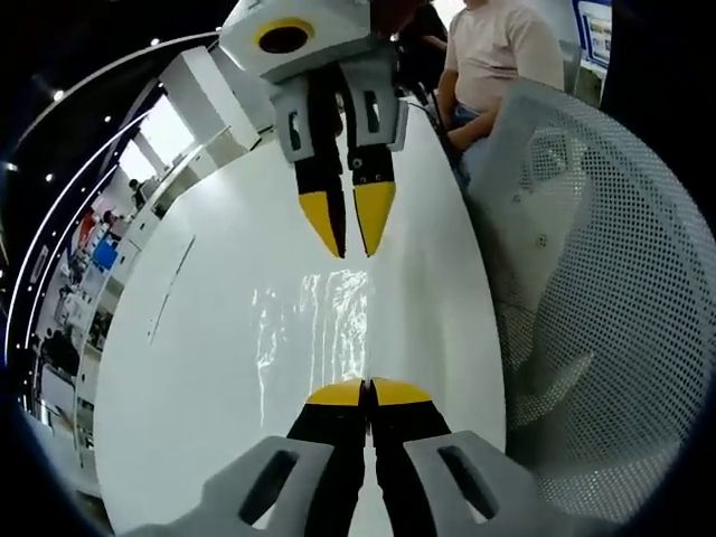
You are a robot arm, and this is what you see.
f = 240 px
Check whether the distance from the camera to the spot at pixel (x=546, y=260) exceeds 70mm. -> yes
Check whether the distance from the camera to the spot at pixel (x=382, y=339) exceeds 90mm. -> yes
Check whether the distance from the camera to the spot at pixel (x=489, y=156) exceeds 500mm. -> no
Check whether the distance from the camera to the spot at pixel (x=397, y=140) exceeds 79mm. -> yes
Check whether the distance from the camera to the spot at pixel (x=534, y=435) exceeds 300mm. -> no
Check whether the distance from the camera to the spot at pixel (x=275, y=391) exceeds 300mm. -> no
